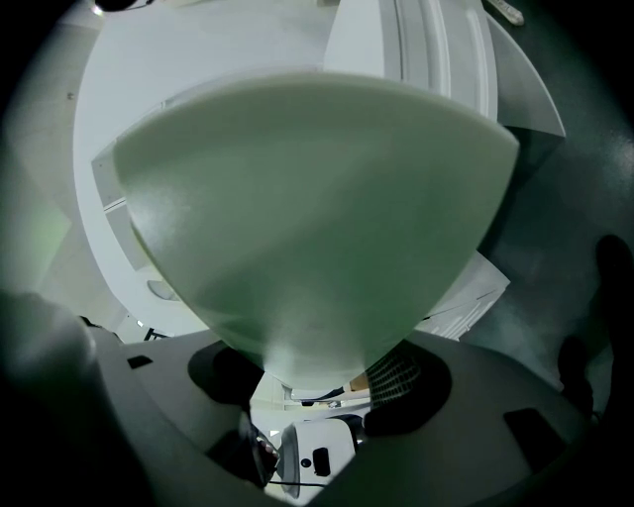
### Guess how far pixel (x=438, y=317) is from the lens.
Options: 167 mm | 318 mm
318 mm

